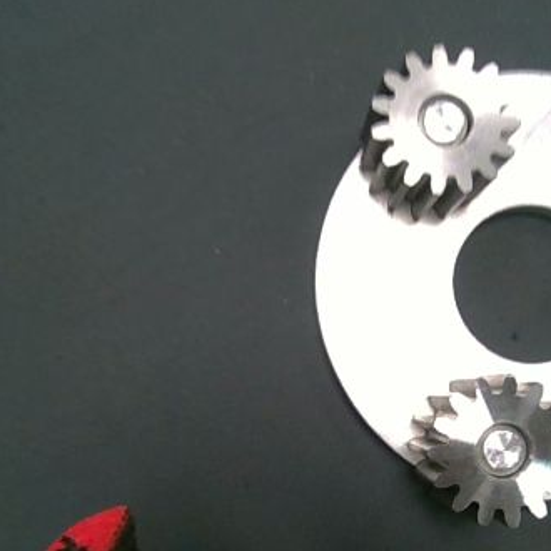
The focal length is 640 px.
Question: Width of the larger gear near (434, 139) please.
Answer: 3.9 centimetres

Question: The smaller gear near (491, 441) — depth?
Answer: 17.0 centimetres

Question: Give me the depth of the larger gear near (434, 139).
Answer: 17.3 centimetres

